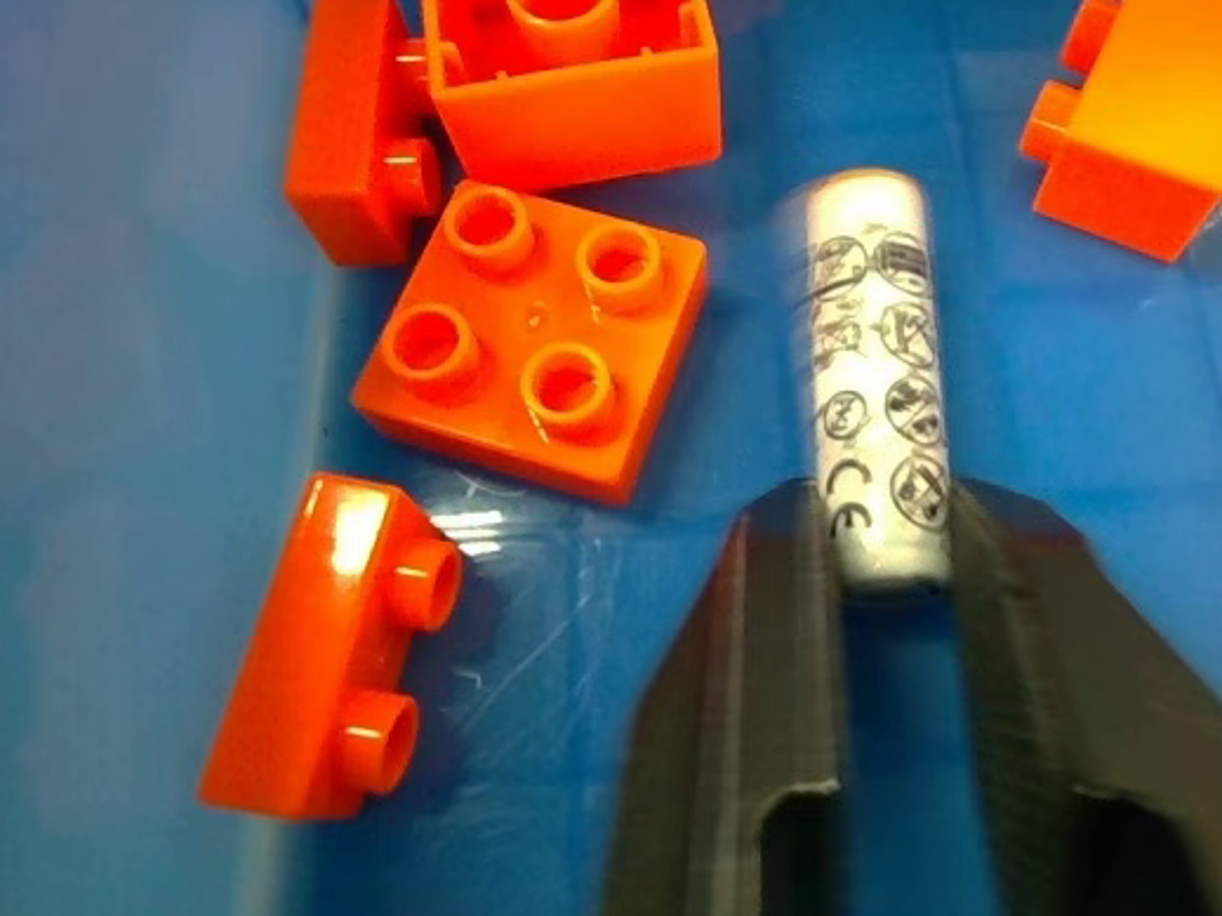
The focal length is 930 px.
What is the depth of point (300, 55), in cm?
12.6
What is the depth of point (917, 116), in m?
0.13
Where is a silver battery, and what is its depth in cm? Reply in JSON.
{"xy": [874, 387], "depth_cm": 10.3}
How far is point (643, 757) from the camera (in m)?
0.06
